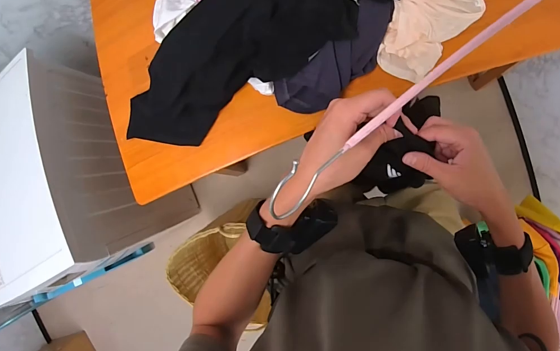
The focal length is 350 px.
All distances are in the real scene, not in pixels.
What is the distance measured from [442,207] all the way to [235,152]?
1.312 feet

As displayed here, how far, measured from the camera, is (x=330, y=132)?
0.306 m

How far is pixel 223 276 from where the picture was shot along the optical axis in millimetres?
366

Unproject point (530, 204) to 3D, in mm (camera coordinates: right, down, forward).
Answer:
(765, 84, 864)

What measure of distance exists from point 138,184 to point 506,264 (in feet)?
2.227

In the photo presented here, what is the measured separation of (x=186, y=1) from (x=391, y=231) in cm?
55.2

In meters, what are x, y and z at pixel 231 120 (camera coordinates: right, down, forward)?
(-0.095, -0.105, 0.658)

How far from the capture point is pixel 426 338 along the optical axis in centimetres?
22.5

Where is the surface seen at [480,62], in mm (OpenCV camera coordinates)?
(398, -243, 598)

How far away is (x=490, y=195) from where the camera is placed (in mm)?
303

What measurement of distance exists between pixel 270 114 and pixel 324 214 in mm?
308

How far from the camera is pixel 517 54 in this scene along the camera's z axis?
601 mm

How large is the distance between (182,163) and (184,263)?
1.653 ft

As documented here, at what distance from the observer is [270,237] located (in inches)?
13.72

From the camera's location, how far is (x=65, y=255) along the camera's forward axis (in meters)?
0.643

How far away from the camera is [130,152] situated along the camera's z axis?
701mm

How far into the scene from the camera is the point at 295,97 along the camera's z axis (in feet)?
2.066
